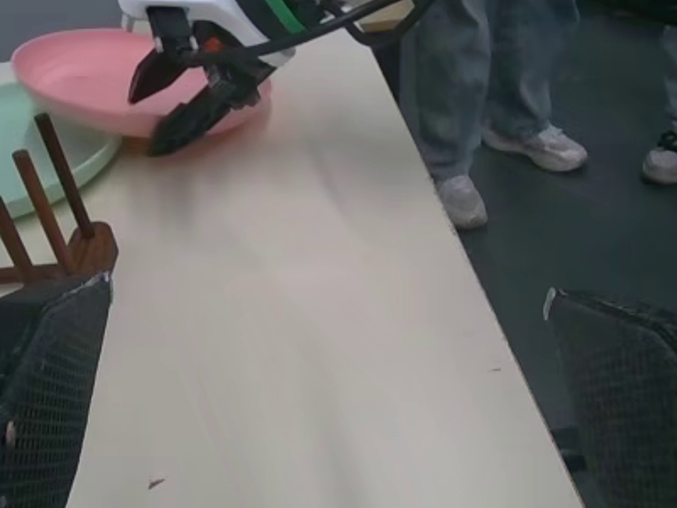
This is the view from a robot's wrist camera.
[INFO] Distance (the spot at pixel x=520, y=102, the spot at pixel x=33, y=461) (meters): 1.53
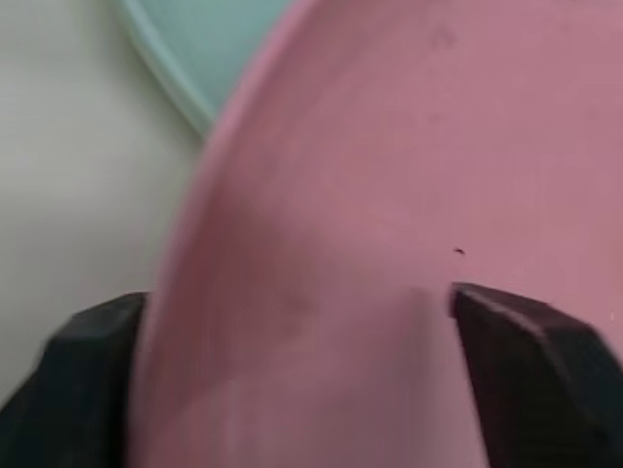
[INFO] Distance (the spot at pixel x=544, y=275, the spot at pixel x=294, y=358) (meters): 0.05
